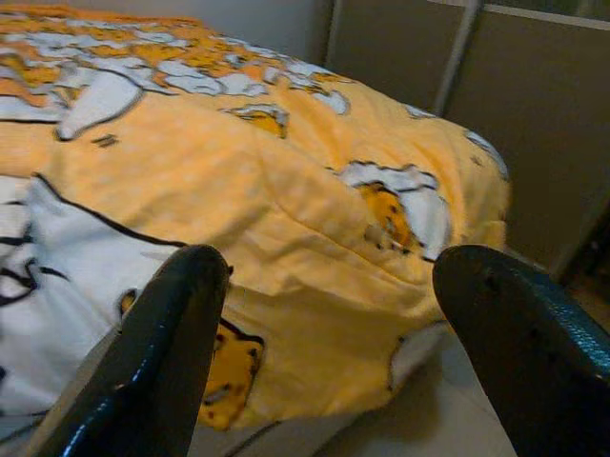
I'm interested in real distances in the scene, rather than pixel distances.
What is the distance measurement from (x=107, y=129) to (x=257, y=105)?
0.304 metres

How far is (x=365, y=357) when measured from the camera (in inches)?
19.14

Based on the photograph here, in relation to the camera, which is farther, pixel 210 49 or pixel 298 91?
pixel 210 49

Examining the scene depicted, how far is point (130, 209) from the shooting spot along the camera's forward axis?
0.352 meters

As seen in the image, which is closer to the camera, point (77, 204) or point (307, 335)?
point (77, 204)

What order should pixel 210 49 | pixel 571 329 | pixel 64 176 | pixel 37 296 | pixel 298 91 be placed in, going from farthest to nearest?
pixel 210 49
pixel 298 91
pixel 64 176
pixel 37 296
pixel 571 329

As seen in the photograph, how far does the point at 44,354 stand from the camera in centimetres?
27.7

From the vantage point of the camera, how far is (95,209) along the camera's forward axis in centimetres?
34.3

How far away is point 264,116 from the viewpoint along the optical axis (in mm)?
612

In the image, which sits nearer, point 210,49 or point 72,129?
point 72,129

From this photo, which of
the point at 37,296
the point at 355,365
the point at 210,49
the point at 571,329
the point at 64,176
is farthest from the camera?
the point at 210,49

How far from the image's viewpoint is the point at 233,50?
3.288ft

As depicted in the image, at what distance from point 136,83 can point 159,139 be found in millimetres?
105

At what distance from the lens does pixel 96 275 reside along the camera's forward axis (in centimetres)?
31.3

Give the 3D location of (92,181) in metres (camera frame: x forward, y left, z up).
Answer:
(0.361, 0.199, 0.043)

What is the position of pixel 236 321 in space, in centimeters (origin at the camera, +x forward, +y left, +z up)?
(37.2, 6.6, -9.1)

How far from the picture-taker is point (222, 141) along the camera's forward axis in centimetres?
39.6

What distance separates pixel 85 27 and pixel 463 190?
3.427 feet

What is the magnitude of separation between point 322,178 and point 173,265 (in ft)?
1.054

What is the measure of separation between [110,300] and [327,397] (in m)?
0.287

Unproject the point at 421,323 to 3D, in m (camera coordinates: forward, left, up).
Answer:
(0.475, -0.143, -0.118)

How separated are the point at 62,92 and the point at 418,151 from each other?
546 mm

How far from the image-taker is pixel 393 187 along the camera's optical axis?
0.526m
